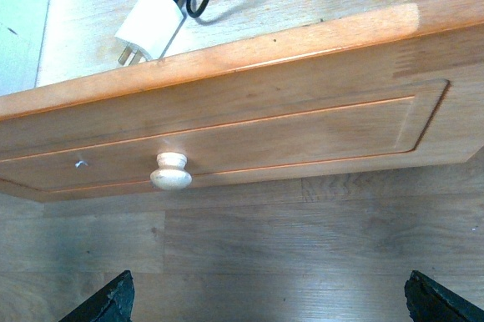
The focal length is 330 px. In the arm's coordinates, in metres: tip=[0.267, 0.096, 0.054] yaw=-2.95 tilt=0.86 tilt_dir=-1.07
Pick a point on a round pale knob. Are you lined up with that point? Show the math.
Round pale knob: pixel (170, 170)
Spot straight below the gripper: (334, 296)
Error right in the picture ≈ -0.071 m
Error up in the picture ≈ 0.066 m
Picture right, in the arm's axes = (cos(yaw), sin(yaw)) = (cos(-2.95), sin(-2.95)) = (-0.982, -0.190)
Picture up, in the arm's axes = (-sin(yaw), cos(yaw)) = (0.190, -0.982)
Move = error right * picture right + error up * picture up = -0.071 * (-0.982, -0.190) + 0.066 * (0.190, -0.982) = (0.082, -0.051) m
Goal = tip + move = (0.267, 0.096) + (0.082, -0.051) = (0.349, 0.045) m
Distance to move = sqrt(0.082^2 + (-0.051)^2) = 0.097 m
Lined up (within 0.02 m)? 0.097 >= 0.02, so no
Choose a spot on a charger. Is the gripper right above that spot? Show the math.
Charger: pixel (149, 31)
Spot straight below the gripper: (334, 296)
Error right in the picture ≈ -0.118 m
Error up in the picture ≈ 0.207 m
Picture right, in the arm's axes = (cos(yaw), sin(yaw)) = (cos(-2.95), sin(-2.95)) = (-0.982, -0.190)
Picture up, in the arm's axes = (-sin(yaw), cos(yaw)) = (0.190, -0.982)
Move = error right * picture right + error up * picture up = -0.118 * (-0.982, -0.190) + 0.207 * (0.190, -0.982) = (0.155, -0.181) m
Goal = tip + move = (0.267, 0.096) + (0.155, -0.181) = (0.422, -0.085) m
Distance to move = sqrt(0.155^2 + (-0.181)^2) = 0.238 m
Lined up (within 0.02 m)? 0.238 >= 0.02, so no
